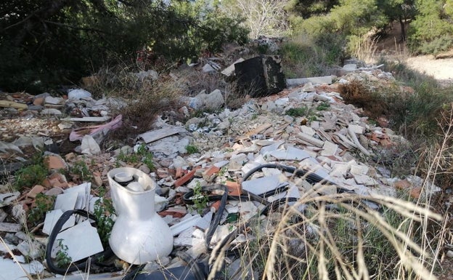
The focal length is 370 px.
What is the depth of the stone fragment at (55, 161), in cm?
354.9
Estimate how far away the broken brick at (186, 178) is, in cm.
344.3
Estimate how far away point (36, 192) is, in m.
2.914
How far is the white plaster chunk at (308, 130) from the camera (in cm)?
450.8
